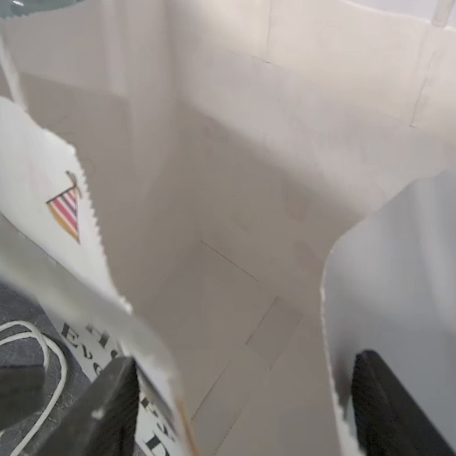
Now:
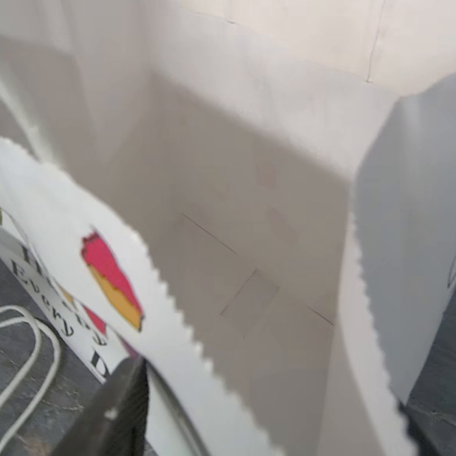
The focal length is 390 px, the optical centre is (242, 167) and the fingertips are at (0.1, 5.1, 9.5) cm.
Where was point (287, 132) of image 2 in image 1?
[320, 168]
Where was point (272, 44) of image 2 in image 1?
[310, 85]
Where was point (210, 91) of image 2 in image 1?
[240, 123]
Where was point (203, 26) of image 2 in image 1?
[237, 64]
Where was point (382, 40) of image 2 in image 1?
[429, 88]
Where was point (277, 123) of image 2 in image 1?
[309, 159]
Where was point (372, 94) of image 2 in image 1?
[414, 138]
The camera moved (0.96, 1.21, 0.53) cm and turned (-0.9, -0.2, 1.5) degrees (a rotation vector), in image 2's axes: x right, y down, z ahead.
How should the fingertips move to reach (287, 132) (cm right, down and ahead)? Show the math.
In image 1: (320, 168)
Lens distortion: small, but non-square pixels can throw off triangulation
Depth ≈ 21.3 cm
Right of the camera = (x - centre x) · depth / focal length = (287 - 242) · 21.3 / 390 = 2.5 cm
Down from the camera = (y - centre y) · depth / focal length = (132 - 167) · 21.3 / 390 = -1.9 cm
From the fingertips = (right, down, depth) - fingertips = (2.5, -1.9, 21.3) - (0.1, 5.1, 9.5) = (2.4, -7.0, 11.8) cm
Is that point where the fingertips would close? no
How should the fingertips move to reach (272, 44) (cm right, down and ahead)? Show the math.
In image 1: (310, 85)
Lens distortion: small, but non-square pixels can throw off triangulation
Depth ≈ 19.1 cm
Right of the camera ≈ 1.5 cm
Down from the camera ≈ -5.6 cm
From the fingertips = (right, down, depth) - fingertips = (1.5, -5.6, 19.1) - (0.1, 5.1, 9.5) = (1.4, -10.7, 9.6) cm
Is that point where the fingertips would close? no
